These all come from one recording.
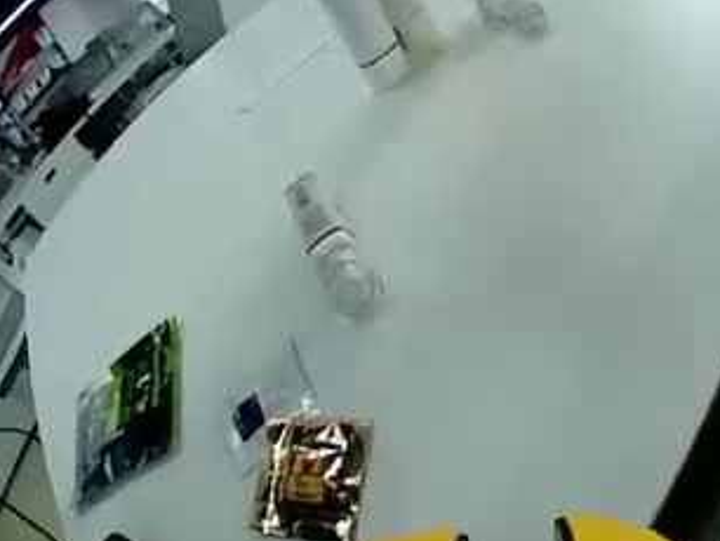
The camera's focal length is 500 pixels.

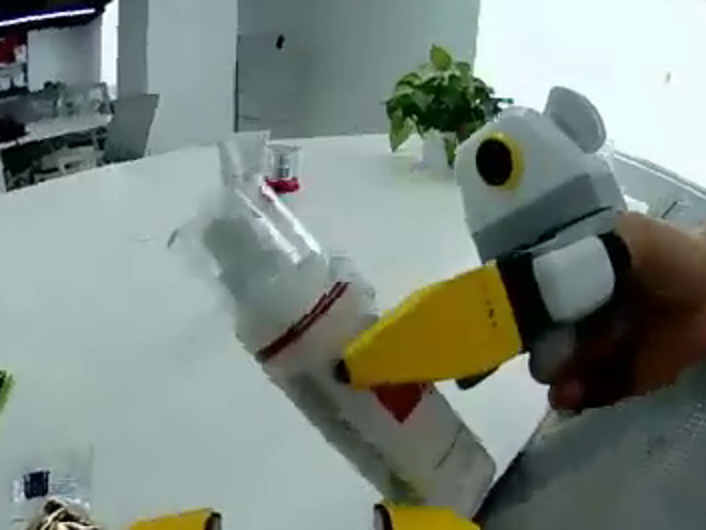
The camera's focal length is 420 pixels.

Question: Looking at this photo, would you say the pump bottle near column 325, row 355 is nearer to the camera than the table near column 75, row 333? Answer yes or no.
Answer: Yes

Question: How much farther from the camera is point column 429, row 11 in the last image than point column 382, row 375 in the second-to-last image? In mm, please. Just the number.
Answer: 2255

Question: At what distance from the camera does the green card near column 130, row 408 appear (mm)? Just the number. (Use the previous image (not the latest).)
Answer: 355

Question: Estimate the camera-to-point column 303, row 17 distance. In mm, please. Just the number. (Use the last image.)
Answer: 3120

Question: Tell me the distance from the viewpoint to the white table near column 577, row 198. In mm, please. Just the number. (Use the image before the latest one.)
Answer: 251

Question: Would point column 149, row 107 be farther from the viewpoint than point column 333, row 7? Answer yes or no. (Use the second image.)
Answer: No

